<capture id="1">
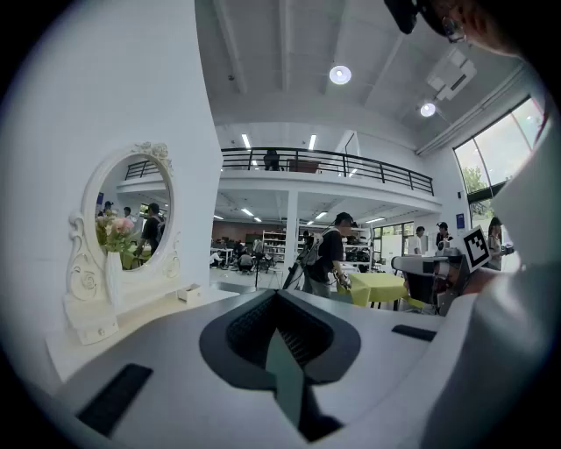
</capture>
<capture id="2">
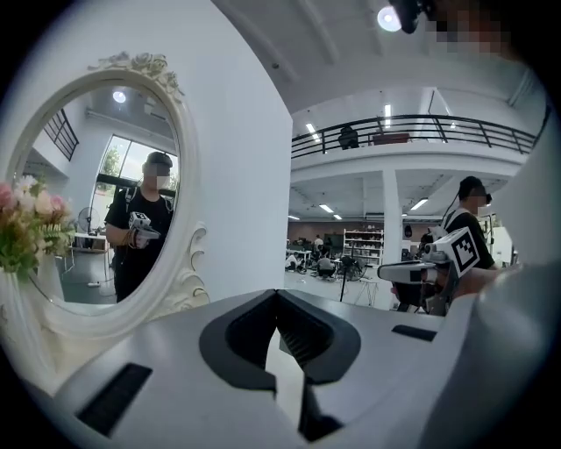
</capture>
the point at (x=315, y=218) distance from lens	16.4 ft
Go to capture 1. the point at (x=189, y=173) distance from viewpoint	2.7 ft
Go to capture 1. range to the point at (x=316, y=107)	9.6 ft
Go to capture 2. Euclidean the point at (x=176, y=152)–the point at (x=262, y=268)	1.7 ft
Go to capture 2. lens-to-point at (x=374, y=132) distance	6.6 ft
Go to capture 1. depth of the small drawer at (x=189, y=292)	2.1 ft
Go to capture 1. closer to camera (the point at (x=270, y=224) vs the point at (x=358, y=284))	the point at (x=358, y=284)
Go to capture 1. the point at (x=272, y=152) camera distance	11.6 ft
